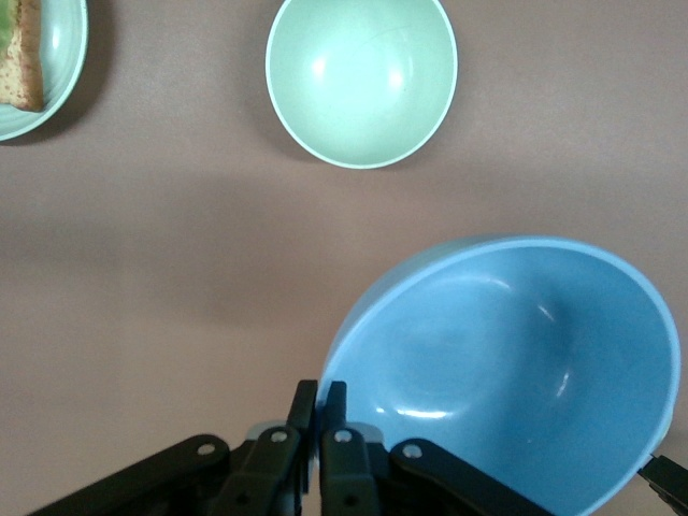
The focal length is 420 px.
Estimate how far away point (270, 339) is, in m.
0.411
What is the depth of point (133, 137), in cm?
34.3
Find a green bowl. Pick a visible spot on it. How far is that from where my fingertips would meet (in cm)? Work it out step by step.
Where the fingertips would meet: pixel (321, 420), depth ~ 16.4 cm
Green bowl: pixel (361, 72), depth ~ 33.2 cm
Forward = object depth - fingertip depth = 33.2 - 16.4 = 16.8 cm
Right of the fingertips ~ 2.2 cm
Down from the fingertips ~ -21.4 cm
Distance = sqrt(forward**2 + right**2 + down**2) = sqrt(16.8**2 + 2.2**2 + (-21.4)**2) = 27.3 cm
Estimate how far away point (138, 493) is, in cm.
9.3
